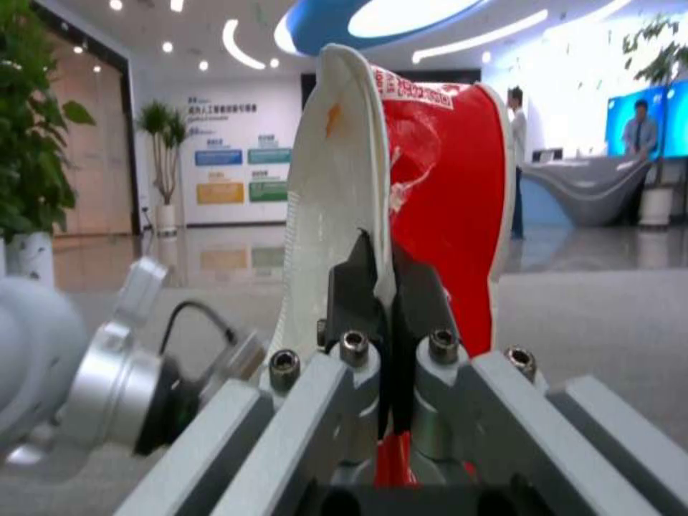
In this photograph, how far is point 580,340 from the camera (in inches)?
61.41

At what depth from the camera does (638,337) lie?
1559mm

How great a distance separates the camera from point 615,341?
1524 millimetres

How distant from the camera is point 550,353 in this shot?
145.1cm

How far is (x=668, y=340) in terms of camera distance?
151.2cm

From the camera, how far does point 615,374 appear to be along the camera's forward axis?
126.4 cm
